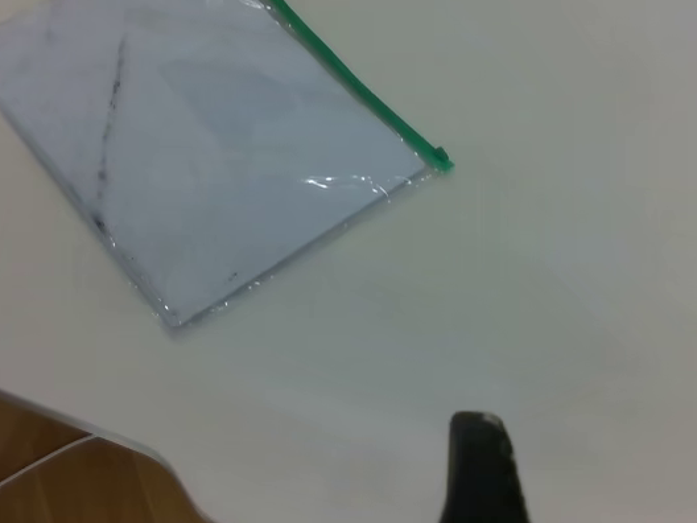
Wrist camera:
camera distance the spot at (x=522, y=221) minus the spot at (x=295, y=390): 77 mm.
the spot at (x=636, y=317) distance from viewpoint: 537 mm.
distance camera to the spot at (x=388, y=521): 458 mm.
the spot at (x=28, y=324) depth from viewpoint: 508 mm.
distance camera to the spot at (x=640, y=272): 556 mm.
